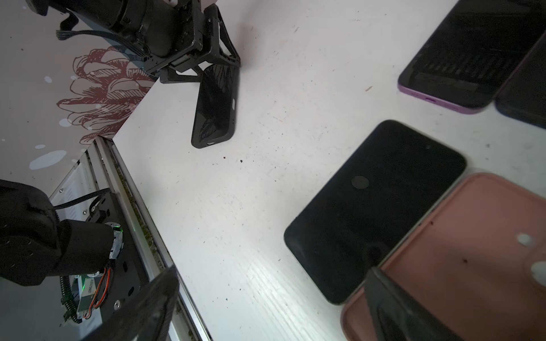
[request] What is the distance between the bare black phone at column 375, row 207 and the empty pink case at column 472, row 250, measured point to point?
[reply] The bare black phone and the empty pink case are 6.3 centimetres apart.
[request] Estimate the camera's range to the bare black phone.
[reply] The estimated depth of the bare black phone from the camera is 15.8 centimetres.
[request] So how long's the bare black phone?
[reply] The longest visible dimension of the bare black phone is 14.6 centimetres.
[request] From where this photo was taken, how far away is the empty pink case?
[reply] The z-distance from the camera to the empty pink case is 13.0 centimetres.
